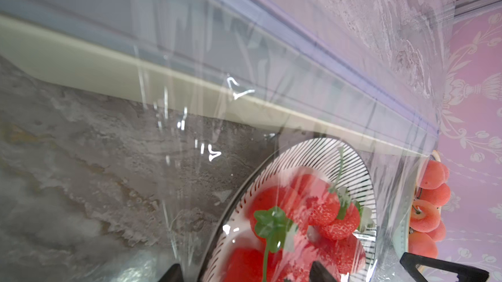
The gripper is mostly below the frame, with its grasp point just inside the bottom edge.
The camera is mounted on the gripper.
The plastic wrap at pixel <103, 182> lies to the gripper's left.
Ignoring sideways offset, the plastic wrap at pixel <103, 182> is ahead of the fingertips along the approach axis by 2.0 centimetres.
